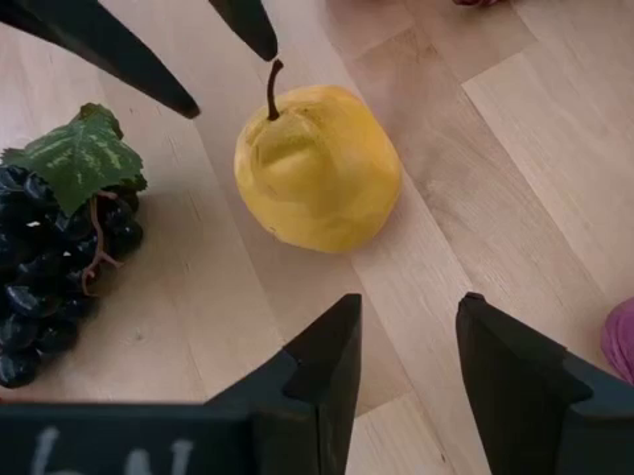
offset from gripper axis to the yellow pear-shaped fruit ... left: 3.2 centimetres / up: 2.3 centimetres
viewer distance to the yellow pear-shaped fruit ... 16.8 centimetres
